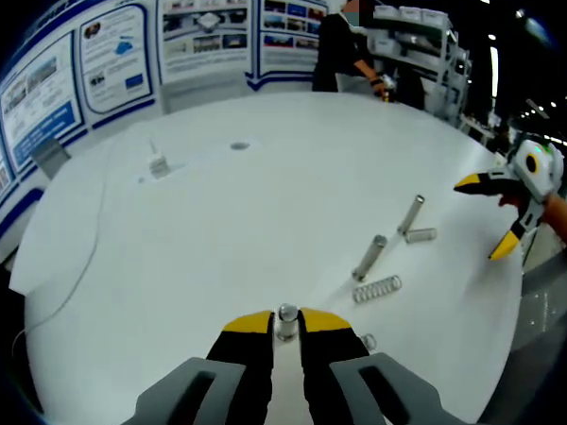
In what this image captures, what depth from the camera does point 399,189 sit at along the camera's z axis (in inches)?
11.92

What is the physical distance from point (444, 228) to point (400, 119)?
714mm

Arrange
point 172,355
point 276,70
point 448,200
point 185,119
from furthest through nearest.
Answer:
point 276,70 > point 185,119 > point 448,200 > point 172,355

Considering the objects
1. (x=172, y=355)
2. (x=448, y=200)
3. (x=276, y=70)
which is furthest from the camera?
(x=276, y=70)

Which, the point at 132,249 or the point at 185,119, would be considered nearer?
the point at 132,249

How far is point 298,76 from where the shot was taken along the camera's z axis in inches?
78.38

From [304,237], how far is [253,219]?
0.07 m

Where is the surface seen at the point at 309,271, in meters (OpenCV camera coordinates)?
(0.026, 0.058, 0.191)

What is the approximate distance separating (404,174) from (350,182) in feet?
0.47

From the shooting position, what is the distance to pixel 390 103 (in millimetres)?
1063

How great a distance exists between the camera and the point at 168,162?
13.81 inches

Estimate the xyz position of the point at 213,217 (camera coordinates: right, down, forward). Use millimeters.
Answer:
(-89, 6, 242)

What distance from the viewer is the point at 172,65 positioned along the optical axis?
4.065 ft

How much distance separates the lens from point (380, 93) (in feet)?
3.46

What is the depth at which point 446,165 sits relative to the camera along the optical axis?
0.41m

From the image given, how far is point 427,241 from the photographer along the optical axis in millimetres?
219

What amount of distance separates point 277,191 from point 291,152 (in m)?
0.13

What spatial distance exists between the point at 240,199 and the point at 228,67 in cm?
197.2

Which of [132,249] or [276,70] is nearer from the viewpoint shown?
[132,249]

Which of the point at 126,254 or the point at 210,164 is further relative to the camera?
the point at 210,164

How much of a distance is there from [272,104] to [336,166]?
0.52 metres

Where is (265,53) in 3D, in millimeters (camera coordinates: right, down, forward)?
(-187, -1681, 1619)

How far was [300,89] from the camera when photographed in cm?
213.6
